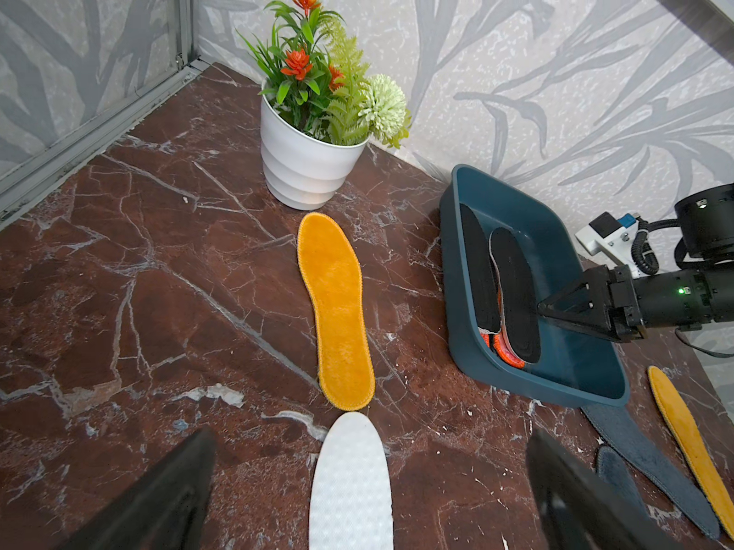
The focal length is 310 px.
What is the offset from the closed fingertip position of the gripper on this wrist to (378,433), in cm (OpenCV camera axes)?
(0.9, 9.3, 20.2)

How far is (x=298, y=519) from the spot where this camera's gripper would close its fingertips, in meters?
0.206

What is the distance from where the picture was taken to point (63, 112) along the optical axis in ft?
1.234

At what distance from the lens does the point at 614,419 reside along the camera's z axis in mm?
441

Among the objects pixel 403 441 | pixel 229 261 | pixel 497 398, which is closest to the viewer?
pixel 403 441

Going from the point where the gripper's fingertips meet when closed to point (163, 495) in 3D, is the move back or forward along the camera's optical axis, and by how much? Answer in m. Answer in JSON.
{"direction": "back", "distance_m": 0.020}

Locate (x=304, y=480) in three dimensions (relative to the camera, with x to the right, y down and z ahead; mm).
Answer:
(-52, 161, 260)

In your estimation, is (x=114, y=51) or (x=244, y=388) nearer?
(x=244, y=388)

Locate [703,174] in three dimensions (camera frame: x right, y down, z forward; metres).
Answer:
(0.632, -0.177, 0.563)

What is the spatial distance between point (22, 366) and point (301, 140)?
27.9cm

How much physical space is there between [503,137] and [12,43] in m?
0.656

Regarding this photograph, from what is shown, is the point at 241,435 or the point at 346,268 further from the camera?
the point at 346,268

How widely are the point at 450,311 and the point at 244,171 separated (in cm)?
32.2

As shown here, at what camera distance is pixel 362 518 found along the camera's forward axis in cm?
25.8

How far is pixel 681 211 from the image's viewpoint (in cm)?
32.8

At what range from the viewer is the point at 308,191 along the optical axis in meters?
0.378

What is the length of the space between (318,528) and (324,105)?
362 millimetres

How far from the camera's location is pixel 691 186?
22.89 inches

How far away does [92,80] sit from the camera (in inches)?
15.70

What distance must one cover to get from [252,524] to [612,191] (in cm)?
77.2

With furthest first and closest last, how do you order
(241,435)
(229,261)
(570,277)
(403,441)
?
(570,277), (229,261), (403,441), (241,435)

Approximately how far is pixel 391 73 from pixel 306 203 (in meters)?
0.292

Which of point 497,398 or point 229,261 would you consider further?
point 497,398

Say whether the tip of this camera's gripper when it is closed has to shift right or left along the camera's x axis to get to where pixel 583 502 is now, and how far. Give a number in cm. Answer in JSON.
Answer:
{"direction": "right", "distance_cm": 4.7}

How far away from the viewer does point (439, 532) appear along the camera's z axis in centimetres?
27.8

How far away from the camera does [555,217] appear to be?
22.26 inches

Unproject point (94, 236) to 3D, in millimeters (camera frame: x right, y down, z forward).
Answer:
(-256, -34, 294)
